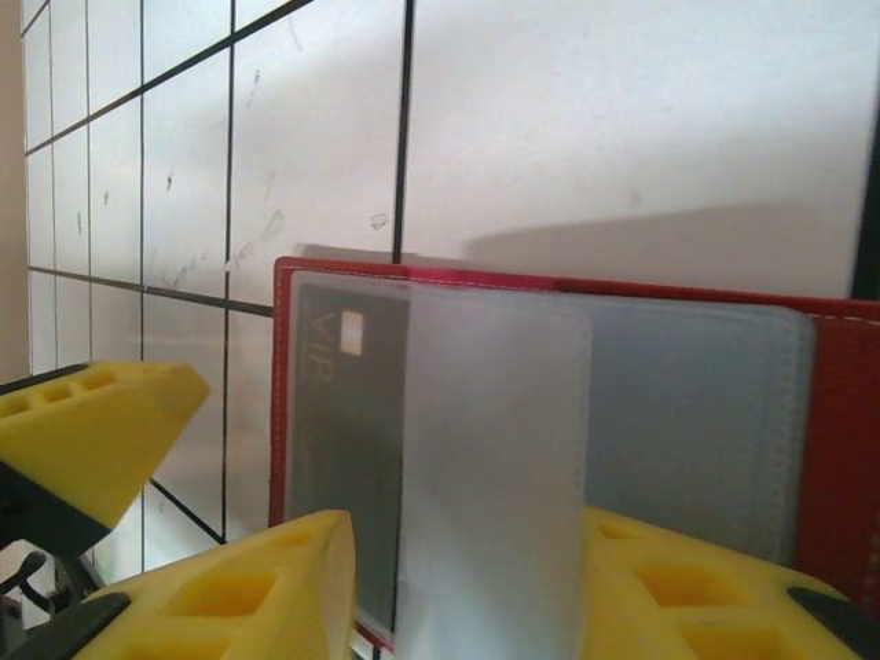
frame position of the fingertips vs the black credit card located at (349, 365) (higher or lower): Lower
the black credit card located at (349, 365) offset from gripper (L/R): Left by 2.7cm
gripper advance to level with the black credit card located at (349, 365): 6.3cm
